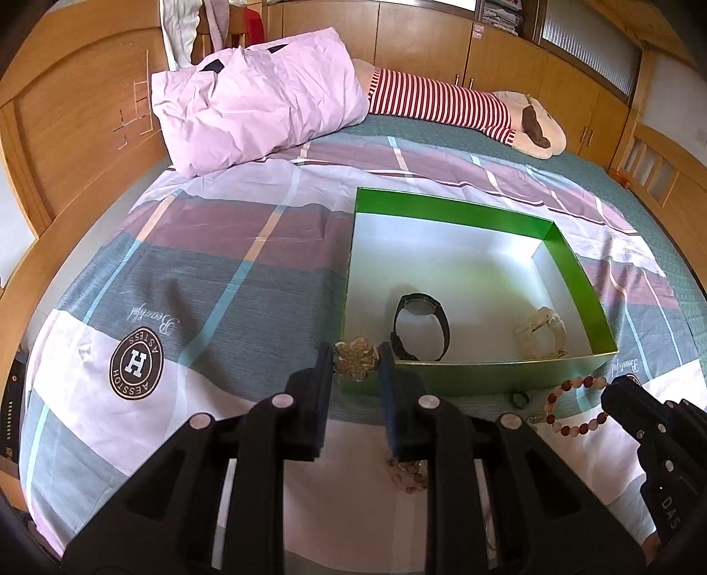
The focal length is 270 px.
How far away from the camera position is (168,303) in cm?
25.1

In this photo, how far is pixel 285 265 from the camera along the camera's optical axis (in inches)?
12.21

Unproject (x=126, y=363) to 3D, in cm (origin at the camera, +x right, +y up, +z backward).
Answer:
(-24.1, -8.7, -20.3)

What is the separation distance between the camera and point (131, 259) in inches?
11.71

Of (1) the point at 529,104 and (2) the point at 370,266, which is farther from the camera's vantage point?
(1) the point at 529,104

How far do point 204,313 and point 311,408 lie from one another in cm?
22.9

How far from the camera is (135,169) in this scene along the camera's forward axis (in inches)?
15.46

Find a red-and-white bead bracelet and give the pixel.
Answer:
(575, 407)

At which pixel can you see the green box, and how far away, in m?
[570,261], 0.259 m

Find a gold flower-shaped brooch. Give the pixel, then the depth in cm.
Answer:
(357, 356), 13.2 cm

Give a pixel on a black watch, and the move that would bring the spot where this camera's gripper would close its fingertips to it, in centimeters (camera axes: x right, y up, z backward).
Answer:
[420,325], offset (6.7, -0.9, -13.4)

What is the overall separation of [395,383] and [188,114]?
0.62 m

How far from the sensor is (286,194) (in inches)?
16.16

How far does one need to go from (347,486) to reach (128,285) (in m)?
0.34

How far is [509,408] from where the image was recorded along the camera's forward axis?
0.21 metres

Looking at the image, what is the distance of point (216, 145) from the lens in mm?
427

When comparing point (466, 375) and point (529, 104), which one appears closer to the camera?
point (466, 375)

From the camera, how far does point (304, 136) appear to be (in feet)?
1.76

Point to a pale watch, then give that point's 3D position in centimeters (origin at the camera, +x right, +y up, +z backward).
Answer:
[541,332], at (21.6, -5.8, -25.4)

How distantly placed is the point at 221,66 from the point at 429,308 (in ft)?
2.14

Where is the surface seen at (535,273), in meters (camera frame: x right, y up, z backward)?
(0.261, 0.011, -0.327)
